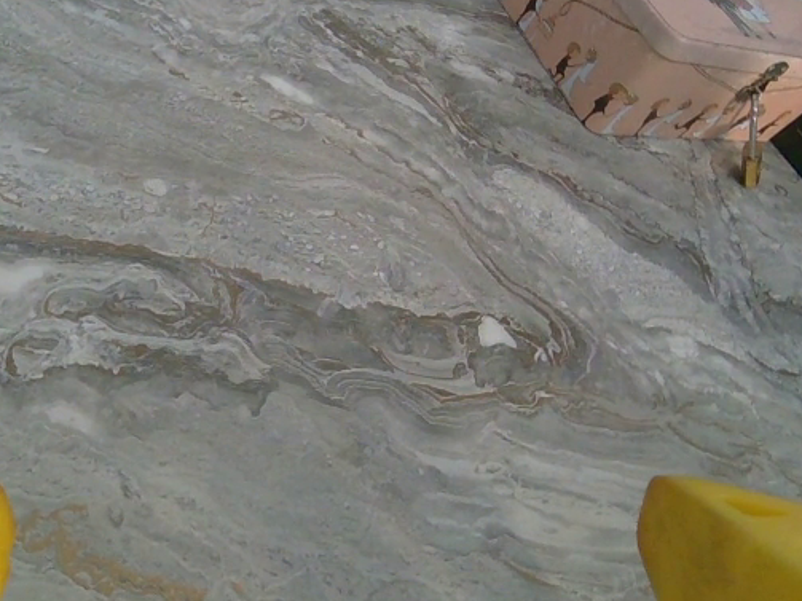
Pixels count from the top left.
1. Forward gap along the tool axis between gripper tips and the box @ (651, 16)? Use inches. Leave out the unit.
15
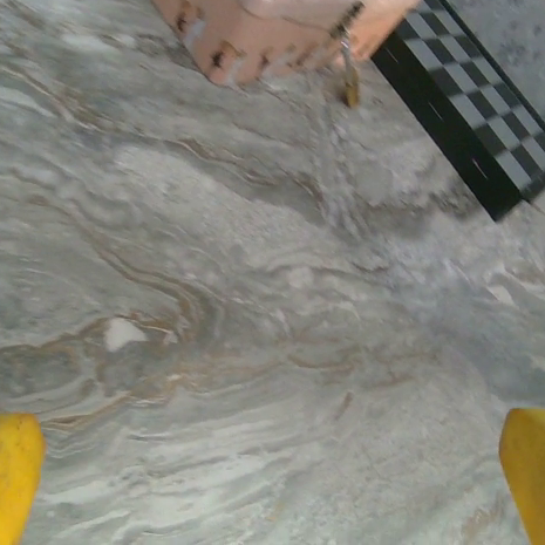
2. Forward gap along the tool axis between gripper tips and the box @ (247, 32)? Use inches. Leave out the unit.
12
